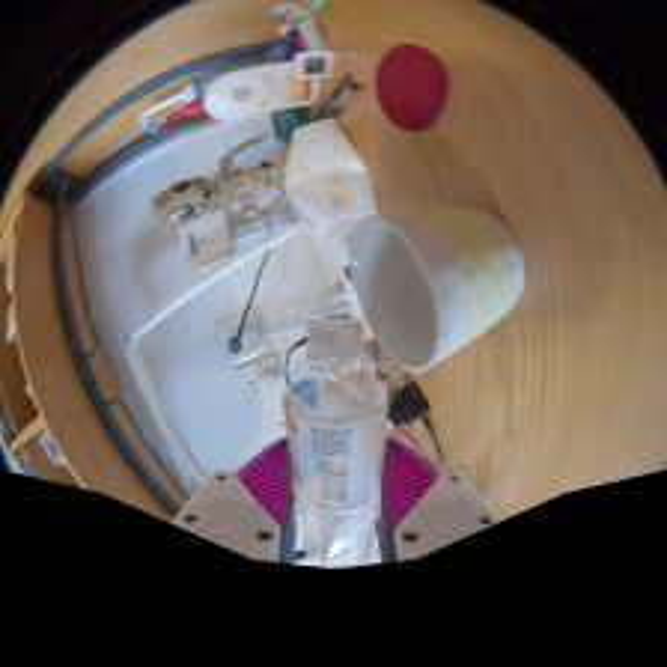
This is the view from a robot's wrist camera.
Comparing the point at (466, 236) and the point at (192, 180), the smaller distance from the camera belongs to the point at (466, 236).
Comparing the point at (206, 150) and the point at (448, 224), the smaller distance from the camera belongs to the point at (448, 224).
Comparing the point at (388, 320) and the point at (510, 165), the smaller distance from the camera belongs to the point at (510, 165).
The estimated distance from the point at (388, 320) to the point at (206, 150) is 50cm.
The distance from the camera to the point at (415, 480) comes out to 9cm.
The estimated distance from the point at (192, 180) to the point at (510, 165) is 34cm.
